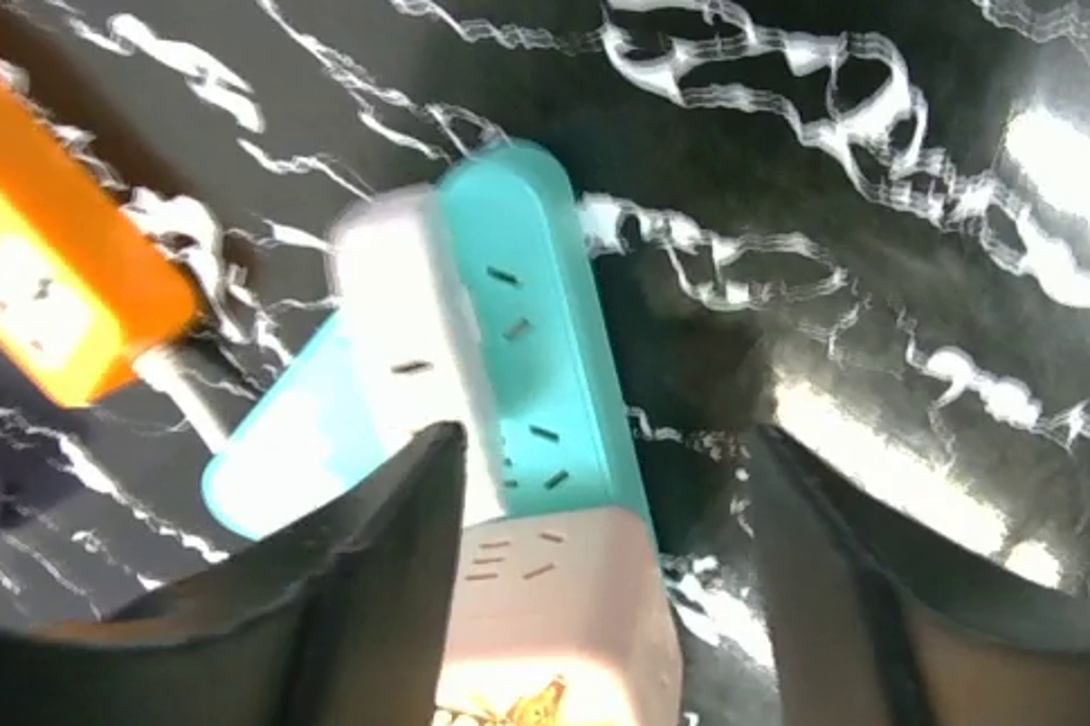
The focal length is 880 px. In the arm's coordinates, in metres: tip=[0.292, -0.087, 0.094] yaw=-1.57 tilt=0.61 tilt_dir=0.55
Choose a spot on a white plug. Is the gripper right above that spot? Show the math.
White plug: pixel (556, 718)
Spot straight below the gripper: (723, 290)
Error right in the picture ≈ -0.012 m
Error up in the picture ≈ -0.065 m
Picture right, in the arm's axes = (cos(yaw), sin(yaw)) = (cos(-1.57), sin(-1.57)) = (0.001, -1.000)
Picture up, in the arm's axes = (-sin(yaw), cos(yaw)) = (1.000, 0.001)
Move = error right × picture right + error up × picture up = -0.012 × (0.001, -1.000) + (-0.065) × (1.000, 0.001) = (-0.065, 0.012) m
Target = tip + move = (0.292, -0.087) + (-0.065, 0.012) = (0.227, -0.075) m
Distance to move = √((-0.065)² + 0.012²) = 0.066 m
Lined up (within 0.02 m)? 0.066 ≥ 0.02, so no
